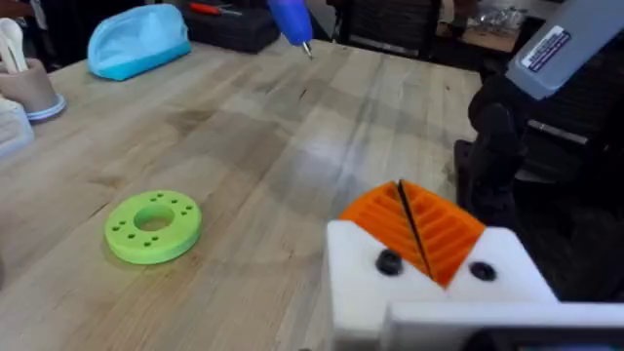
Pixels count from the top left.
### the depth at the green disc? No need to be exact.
37 centimeters

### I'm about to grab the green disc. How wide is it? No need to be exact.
9 centimeters

